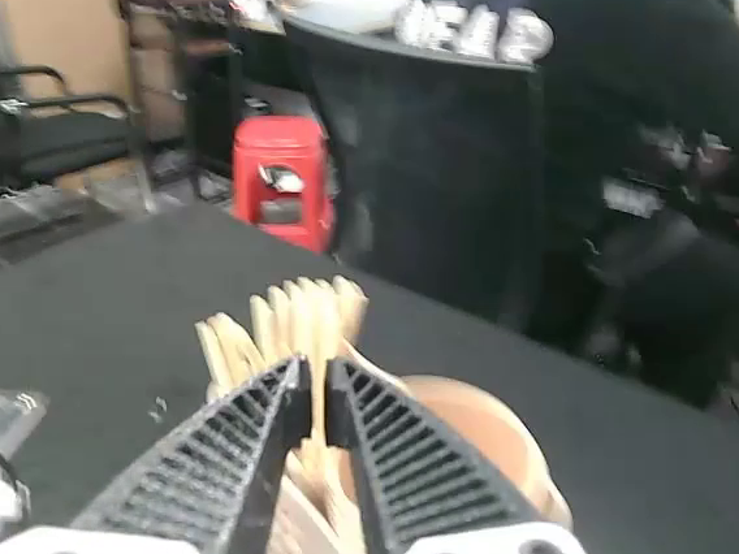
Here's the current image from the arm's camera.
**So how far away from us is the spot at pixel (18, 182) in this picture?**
152.1 cm

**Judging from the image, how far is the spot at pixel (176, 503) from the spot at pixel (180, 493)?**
0.2 cm

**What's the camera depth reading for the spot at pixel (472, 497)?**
8.8 cm

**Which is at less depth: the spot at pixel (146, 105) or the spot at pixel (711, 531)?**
the spot at pixel (711, 531)

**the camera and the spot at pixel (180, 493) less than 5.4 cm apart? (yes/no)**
no

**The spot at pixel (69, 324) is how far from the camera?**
52.8 cm

